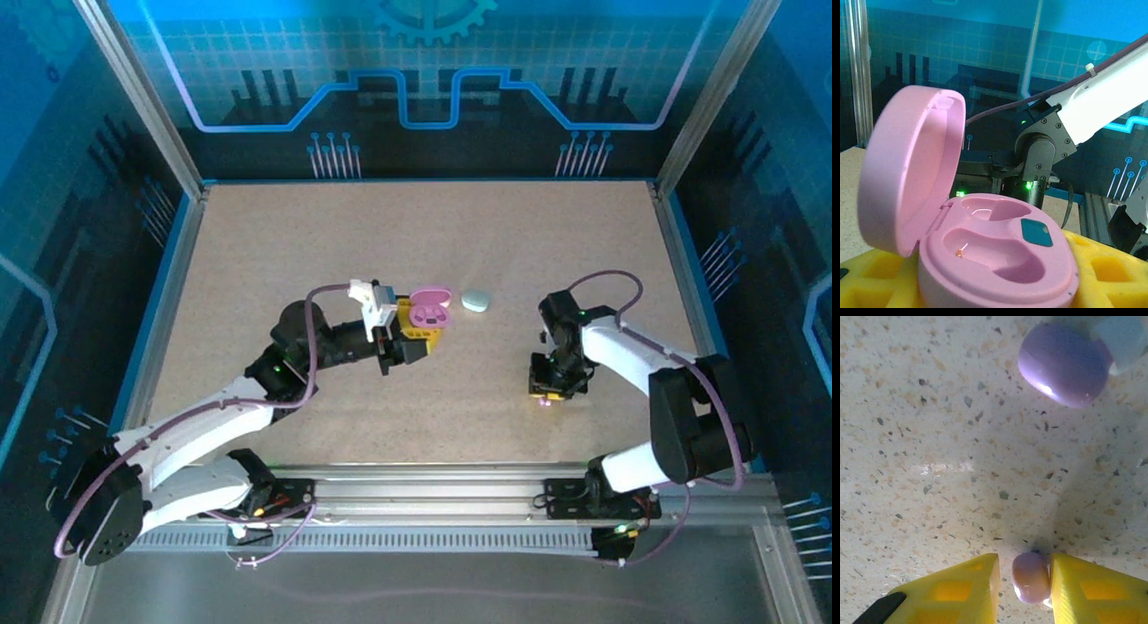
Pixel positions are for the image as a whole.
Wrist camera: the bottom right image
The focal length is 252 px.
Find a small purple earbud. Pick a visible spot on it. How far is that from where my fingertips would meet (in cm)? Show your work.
Where the fingertips would meet: pixel (1024, 565), depth ≈ 9.3 cm
Small purple earbud: pixel (1031, 576), depth ≈ 9.0 cm
Forward = object depth - fingertip depth = 9.0 - 9.3 = -0.3 cm
Right of the fingertips ≈ 0.2 cm
Down from the fingertips ≈ 0.3 cm
Distance = √(forward² + right² + down²) = √((-0.3)² + 0.2² + 0.3²) = 0.5 cm
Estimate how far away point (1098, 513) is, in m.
0.086
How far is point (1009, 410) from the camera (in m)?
0.073
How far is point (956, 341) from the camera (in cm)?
6.6
